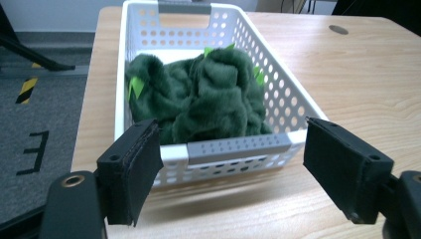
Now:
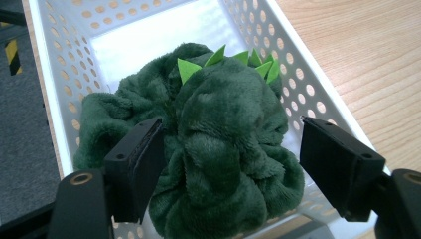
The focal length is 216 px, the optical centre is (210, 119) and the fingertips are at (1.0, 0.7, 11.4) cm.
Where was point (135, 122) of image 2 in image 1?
[158, 89]
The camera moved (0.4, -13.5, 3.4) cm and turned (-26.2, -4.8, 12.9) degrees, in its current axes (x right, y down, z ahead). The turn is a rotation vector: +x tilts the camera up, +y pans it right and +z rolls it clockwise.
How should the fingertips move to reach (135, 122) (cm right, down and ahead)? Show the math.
In image 1: (158, 89)
Lens distortion: small
Corrected for the turn = (158, 89) rotated by (26.2, 4.8, -12.9) degrees = (151, -11)
Shift in y = -11 − 122 = -133 px
Pixels from centre = -11 − 119 = -130 px
Depth = (focal length × move down − pixels from centre × move ahead) / shift = (216 × (-13.5) − (-130) × 3.4) / (-133) = (-2916 − (-442)) / (-133) = -2474 / (-133) = 18.6 cm
Right of the camera = (x − centre x) × depth / focal length = (135 − 210) × 18.6 / 216 = -6.5 cm
Down from the camera = (y − centre y) × depth / focal length = (122 − 119) × 18.6 / 216 = 0.3 cm
Offset = (right, down, depth) − fingertips = (-6.5, 0.3, 18.6) − (1.0, 0.7, 11.4) = (-7.5, -0.4, 7.2) cm
Would the fingertips close on that exact spot? no
